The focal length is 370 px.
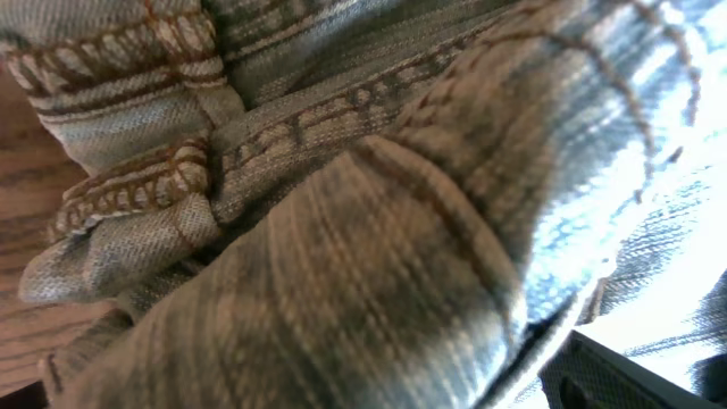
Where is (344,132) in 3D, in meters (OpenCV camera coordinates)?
(-0.004, -0.016, 0.079)

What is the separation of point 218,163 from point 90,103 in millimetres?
26

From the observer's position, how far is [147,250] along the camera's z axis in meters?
0.076

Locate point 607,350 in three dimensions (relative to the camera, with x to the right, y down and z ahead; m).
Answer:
(0.049, 0.030, 0.075)

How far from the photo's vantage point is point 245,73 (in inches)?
3.07

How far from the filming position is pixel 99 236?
76 millimetres

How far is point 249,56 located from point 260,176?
0.025m

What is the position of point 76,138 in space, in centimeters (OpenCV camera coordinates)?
(-5.8, -1.4, 7.3)

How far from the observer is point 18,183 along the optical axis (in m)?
0.074

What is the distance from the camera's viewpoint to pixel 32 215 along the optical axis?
3.05 inches

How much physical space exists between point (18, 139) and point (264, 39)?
0.050 meters

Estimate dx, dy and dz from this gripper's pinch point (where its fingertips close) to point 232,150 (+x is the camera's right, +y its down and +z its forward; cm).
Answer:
(-2.8, -4.6, -1.6)

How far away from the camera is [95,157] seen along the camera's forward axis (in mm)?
76

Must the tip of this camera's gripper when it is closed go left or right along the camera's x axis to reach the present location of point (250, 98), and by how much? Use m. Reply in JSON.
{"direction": "left", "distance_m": 0.024}

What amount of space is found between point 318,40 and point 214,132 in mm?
30

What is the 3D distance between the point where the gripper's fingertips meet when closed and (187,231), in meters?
0.050

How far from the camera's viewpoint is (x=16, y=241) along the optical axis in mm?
80

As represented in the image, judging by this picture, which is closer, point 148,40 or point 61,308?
point 148,40

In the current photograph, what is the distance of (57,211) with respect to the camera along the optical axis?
0.251ft

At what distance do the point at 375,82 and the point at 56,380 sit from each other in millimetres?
79

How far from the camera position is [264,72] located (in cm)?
7.9

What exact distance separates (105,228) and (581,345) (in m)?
0.104
